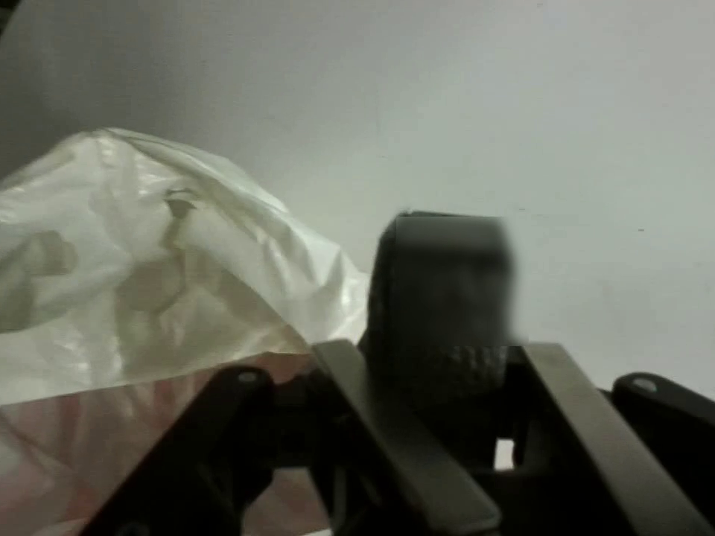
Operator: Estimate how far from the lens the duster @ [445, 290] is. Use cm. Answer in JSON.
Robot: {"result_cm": 11.8}
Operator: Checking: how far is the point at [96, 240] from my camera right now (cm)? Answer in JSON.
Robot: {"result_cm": 25.4}
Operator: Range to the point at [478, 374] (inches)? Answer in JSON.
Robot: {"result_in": 4.8}
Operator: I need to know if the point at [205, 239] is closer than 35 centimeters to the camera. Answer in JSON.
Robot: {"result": true}
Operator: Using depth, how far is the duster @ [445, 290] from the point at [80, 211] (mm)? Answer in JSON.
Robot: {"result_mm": 201}
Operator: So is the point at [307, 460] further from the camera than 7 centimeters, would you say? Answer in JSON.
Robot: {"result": true}
